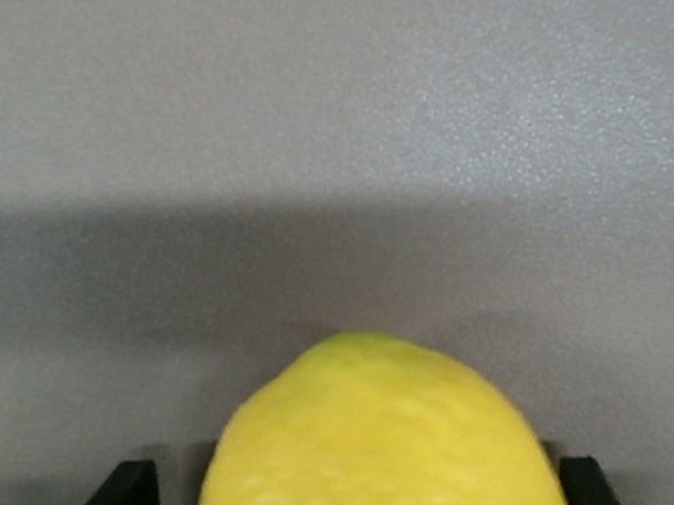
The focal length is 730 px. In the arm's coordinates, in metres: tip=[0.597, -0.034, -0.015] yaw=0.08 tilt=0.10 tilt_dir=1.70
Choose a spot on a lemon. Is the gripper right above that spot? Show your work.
Lemon: pixel (387, 498)
Going straight down, the gripper lands at: (360, 473)
Gap right in the picture: about 0.008 m
Gap up in the picture: about 0.017 m (measured parallel to the ground, though from here the point appears below the landing spot)
Picture right, in the arm's axes = (cos(yaw), sin(yaw)) = (cos(0.08), sin(0.08)) = (0.997, 0.080)
Picture up, in the arm's axes = (-sin(yaw), cos(yaw)) = (-0.080, 0.997)
Move = gap right * picture right + gap up * picture up = 0.008 * (0.997, 0.080) + 0.017 * (-0.080, 0.997) = (0.007, 0.018) m
Goal = tip + move = (0.597, -0.034) + (0.007, 0.018) = (0.604, -0.016) m
Length of the move = sqrt(0.007^2 + 0.018^2) = 0.019 m
Lined up (within 0.02 m)? 0.019 < 0.02, so yes
